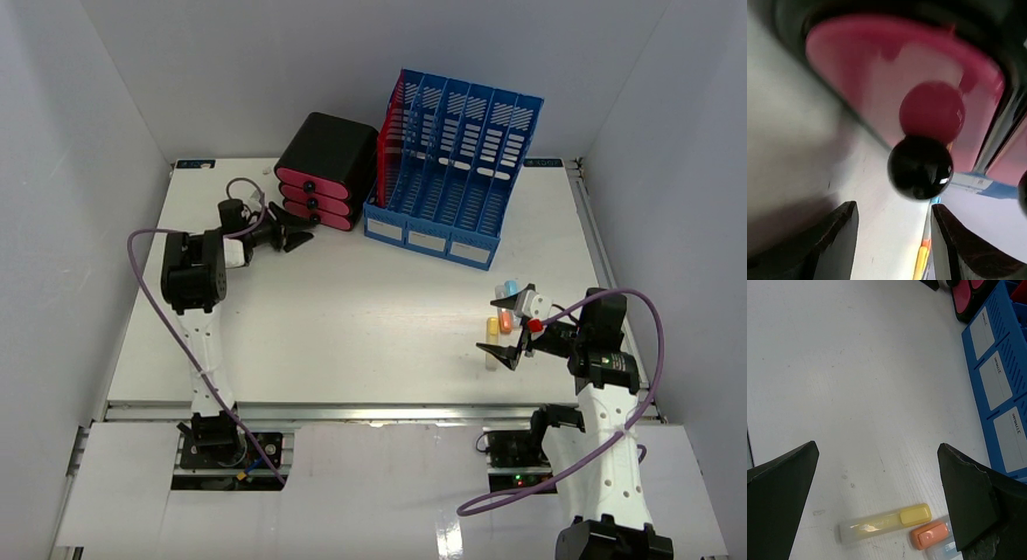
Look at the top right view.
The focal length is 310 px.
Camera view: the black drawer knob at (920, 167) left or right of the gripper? right
